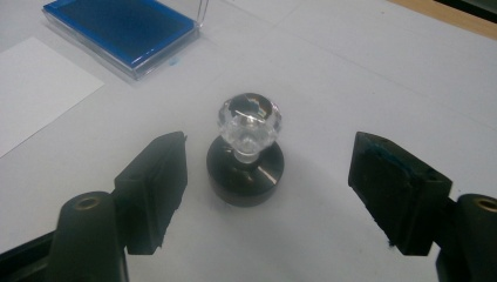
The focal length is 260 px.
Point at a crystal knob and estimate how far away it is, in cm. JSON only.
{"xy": [249, 121], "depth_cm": 13.0}
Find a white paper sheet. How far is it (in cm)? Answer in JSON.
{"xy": [46, 85], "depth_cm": 22.2}
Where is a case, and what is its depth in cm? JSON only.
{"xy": [134, 32], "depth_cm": 24.6}
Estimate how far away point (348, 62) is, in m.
0.268
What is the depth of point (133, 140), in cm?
19.9
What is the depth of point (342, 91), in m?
0.245
